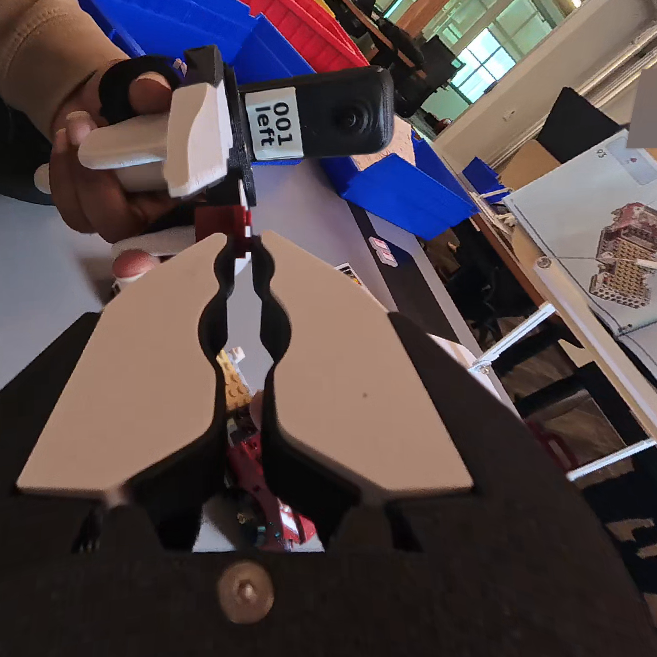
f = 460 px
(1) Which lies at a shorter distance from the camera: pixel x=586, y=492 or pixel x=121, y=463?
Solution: pixel x=121, y=463
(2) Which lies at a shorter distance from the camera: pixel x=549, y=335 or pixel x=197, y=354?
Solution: pixel x=197, y=354
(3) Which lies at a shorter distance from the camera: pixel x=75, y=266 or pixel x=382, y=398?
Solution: pixel x=382, y=398
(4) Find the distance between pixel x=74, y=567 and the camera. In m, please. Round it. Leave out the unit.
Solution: 0.05
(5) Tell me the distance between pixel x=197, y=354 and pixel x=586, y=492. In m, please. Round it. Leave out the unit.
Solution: 2.25
